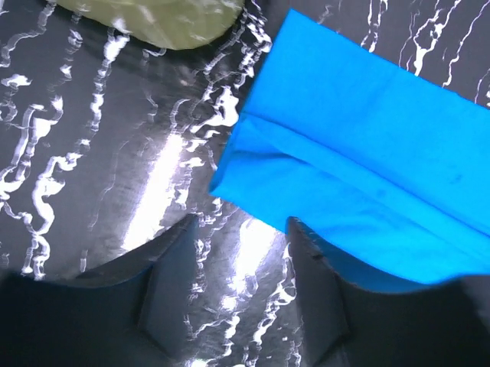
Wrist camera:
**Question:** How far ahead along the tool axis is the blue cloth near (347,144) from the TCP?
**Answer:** Approx. 6 in.

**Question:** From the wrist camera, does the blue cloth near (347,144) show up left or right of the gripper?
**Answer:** Right.

